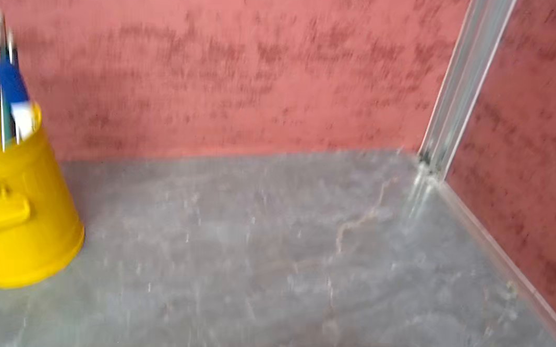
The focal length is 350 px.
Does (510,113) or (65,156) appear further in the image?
(65,156)

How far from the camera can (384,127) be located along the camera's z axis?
51.6 cm

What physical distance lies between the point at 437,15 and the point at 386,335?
360mm

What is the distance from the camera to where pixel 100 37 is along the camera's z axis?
0.395m

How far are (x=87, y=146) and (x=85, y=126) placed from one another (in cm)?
2.6

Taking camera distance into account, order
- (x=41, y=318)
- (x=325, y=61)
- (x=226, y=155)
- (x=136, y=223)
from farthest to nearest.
(x=226, y=155) → (x=325, y=61) → (x=136, y=223) → (x=41, y=318)

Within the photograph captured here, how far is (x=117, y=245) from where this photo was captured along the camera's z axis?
0.328 metres

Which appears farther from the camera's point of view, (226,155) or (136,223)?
(226,155)

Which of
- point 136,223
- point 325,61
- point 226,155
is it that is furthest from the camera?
point 226,155

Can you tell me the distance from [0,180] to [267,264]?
0.215 metres

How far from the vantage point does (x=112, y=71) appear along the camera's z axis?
0.414 meters

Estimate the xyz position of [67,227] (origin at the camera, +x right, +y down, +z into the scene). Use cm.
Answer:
(-18.5, 4.5, 29.9)

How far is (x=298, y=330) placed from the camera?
268 millimetres

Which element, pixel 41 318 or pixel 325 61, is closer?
pixel 41 318

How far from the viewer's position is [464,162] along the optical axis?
49.0 cm

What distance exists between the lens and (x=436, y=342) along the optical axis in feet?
0.875

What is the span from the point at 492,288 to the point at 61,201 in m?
0.383

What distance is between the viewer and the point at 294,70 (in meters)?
0.452

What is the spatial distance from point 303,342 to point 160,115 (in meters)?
0.317

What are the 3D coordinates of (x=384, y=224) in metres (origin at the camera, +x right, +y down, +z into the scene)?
(0.112, 0.052, 0.375)

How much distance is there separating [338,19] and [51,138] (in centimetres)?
37.6

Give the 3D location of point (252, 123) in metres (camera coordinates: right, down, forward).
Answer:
(-0.035, -0.060, 0.478)

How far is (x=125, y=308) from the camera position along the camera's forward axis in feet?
0.900
